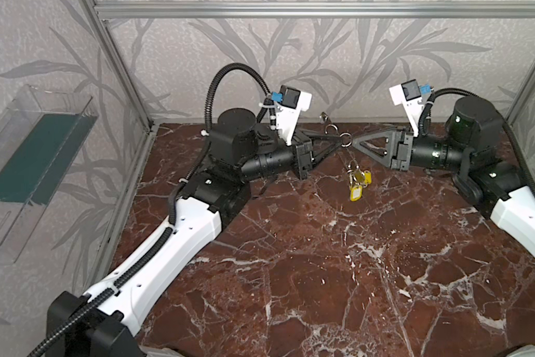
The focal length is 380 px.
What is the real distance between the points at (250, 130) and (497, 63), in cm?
89.3
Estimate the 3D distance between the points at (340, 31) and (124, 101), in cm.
68.0
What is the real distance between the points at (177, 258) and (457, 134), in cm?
43.7
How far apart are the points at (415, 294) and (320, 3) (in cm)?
74.9
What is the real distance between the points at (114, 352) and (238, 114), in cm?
33.3
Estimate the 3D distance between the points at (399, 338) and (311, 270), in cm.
24.3
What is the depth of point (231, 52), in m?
1.089
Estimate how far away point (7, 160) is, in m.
0.710
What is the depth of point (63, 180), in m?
0.692
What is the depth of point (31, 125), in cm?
78.1
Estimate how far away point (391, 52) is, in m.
1.095
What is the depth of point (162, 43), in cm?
106.5
